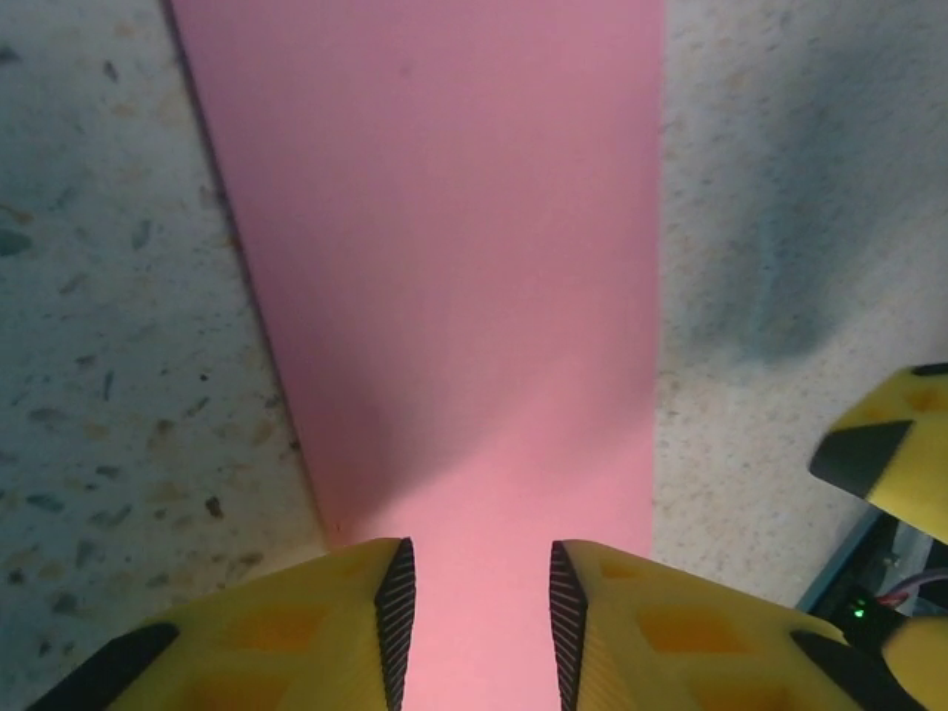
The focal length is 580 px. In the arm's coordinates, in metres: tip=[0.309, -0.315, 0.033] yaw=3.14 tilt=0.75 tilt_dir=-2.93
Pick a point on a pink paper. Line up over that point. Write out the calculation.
Pink paper: pixel (445, 267)
Spot straight below the gripper: (409, 512)
Offset right in the image ≈ 0.009 m
Offset up in the image ≈ 0.045 m
Image right, in the arm's axes = (cos(yaw), sin(yaw)) = (cos(3.14), sin(3.14)) = (-1.000, 0.002)
Image up, in the arm's axes = (-sin(yaw), cos(yaw)) = (-0.002, -1.000)
Move = offset right × image right + offset up × image up = 0.009 × (-1.000, 0.002) + 0.045 × (-0.002, -1.000) = (-0.009, -0.045) m
New position = tip + move = (0.309, -0.315) + (-0.009, -0.045) = (0.300, -0.360) m
Length of the move = √((-0.009)² + (-0.045)²) = 0.046 m
Lined up already (within 0.02 m)? 0.046 ≥ 0.02, so no
